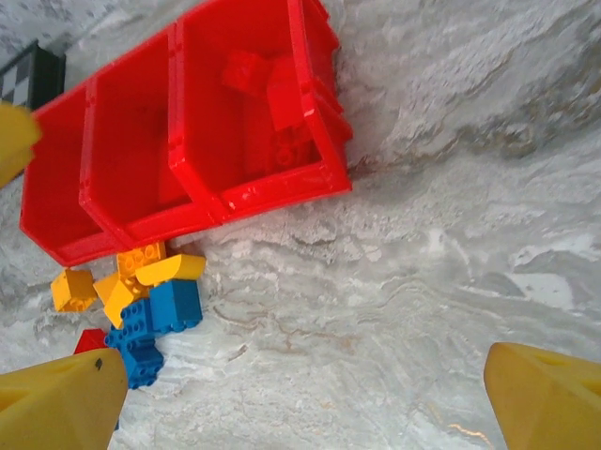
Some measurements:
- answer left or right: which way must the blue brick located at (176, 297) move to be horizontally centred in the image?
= right
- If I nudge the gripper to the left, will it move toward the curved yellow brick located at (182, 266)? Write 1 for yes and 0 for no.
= 1
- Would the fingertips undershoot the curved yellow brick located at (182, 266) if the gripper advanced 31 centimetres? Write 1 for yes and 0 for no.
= 0
